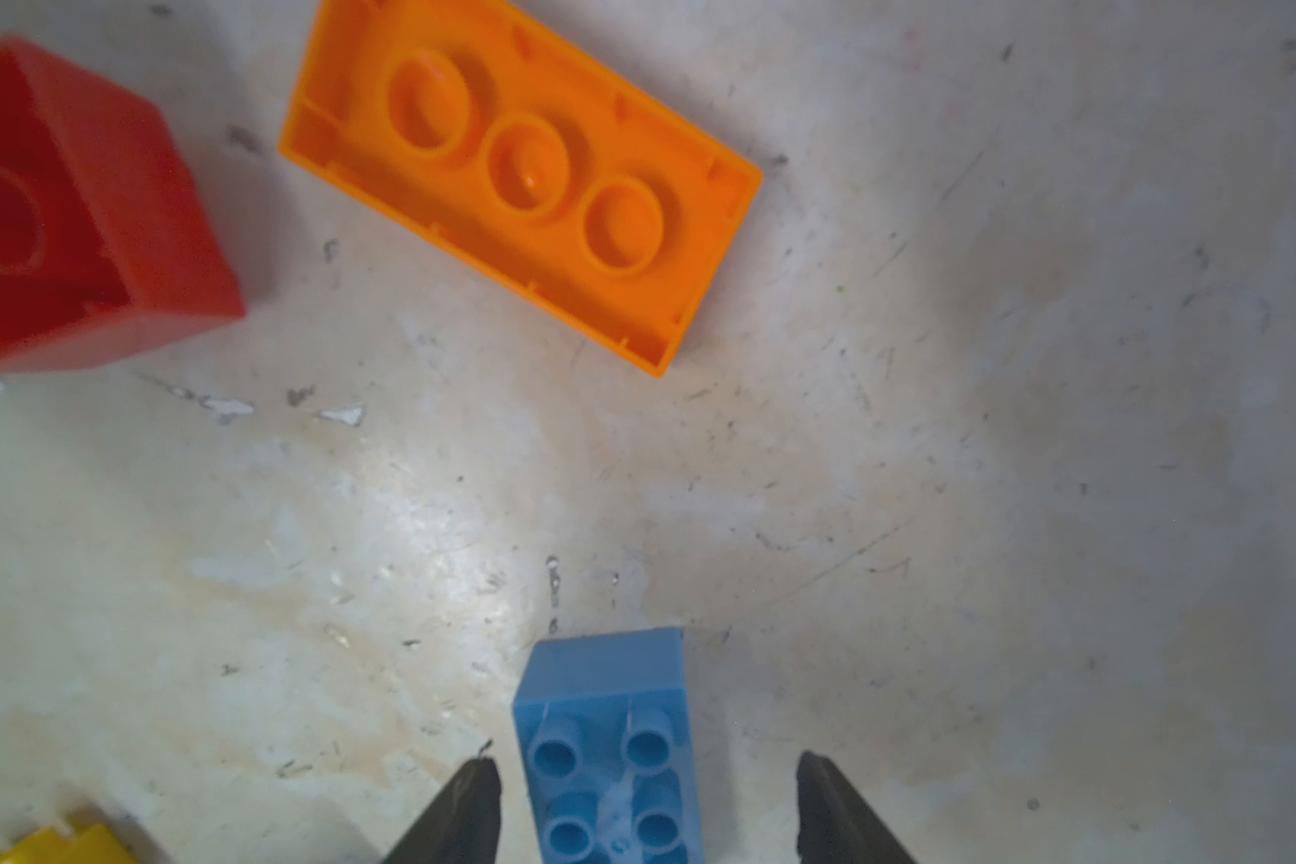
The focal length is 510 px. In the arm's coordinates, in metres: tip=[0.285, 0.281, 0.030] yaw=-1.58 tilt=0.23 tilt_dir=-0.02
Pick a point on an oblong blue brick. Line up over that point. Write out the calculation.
Oblong blue brick: at (609, 769)
Where the gripper would land: (653, 769)
Gap right in the picture ≈ -0.008 m
Gap up in the picture ≈ 0.002 m
Picture right, in the arm's axes = (cos(yaw), sin(yaw)) = (cos(-1.58), sin(-1.58)) = (-0.009, -1.000)
Picture up, in the arm's axes = (-sin(yaw), cos(yaw)) = (1.000, -0.009)
Move = gap right × picture right + gap up × picture up = -0.008 × (-0.009, -1.000) + 0.002 × (1.000, -0.009) = (0.002, 0.008) m
Target = tip + move = (0.285, 0.281) + (0.002, 0.008) = (0.287, 0.289) m
Length of the move = √(0.002² + 0.008²) = 0.008 m
Lined up before moving (within 0.02 m)? 0.008 < 0.02, so yes
